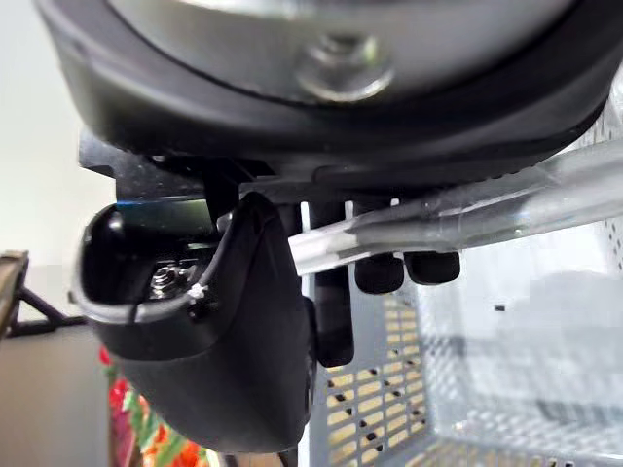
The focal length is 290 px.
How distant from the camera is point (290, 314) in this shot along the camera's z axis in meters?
0.07

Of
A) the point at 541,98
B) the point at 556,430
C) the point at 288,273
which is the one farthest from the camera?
the point at 556,430

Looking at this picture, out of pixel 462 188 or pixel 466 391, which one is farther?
pixel 466 391

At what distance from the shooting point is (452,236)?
88 mm

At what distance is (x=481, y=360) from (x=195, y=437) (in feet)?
1.05

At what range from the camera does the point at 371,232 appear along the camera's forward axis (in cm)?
10.1

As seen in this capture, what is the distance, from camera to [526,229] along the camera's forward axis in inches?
3.17

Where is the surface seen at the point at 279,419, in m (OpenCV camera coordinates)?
(-0.009, 0.044, 0.072)

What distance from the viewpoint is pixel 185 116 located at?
4.4 centimetres

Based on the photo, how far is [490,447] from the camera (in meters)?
0.29

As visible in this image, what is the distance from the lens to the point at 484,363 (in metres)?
0.30

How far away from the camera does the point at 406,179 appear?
0.220ft

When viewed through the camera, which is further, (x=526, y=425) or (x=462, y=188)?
(x=526, y=425)

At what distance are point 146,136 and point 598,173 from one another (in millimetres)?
104

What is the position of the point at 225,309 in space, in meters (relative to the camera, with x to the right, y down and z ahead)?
(-0.016, 0.012, 0.050)

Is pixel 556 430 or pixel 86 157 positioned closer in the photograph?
pixel 86 157

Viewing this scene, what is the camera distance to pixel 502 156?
5.9 cm

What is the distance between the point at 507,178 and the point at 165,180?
0.277 feet

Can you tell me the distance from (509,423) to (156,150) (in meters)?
0.37

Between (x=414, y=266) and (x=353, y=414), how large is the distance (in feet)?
0.64

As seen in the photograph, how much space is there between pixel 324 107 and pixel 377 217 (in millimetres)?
60

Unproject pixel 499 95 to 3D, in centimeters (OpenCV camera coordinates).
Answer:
(2.8, -2.2, 4.5)

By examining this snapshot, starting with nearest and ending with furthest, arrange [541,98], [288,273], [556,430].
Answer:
[541,98], [288,273], [556,430]
